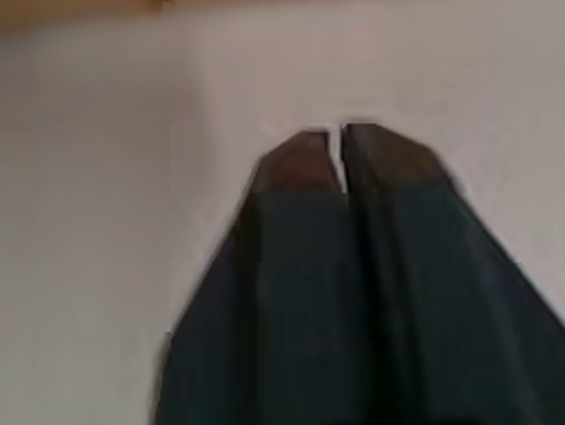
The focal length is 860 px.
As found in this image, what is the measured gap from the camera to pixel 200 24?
0.539ft

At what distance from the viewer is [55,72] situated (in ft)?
0.495

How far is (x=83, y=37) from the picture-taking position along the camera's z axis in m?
0.156

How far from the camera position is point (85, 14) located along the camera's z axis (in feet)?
0.502

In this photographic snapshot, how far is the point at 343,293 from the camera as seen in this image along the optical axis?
0.068 m

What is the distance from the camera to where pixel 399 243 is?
70mm

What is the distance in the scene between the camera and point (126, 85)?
6.05 inches

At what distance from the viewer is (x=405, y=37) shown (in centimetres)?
17.8

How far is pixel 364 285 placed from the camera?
70mm
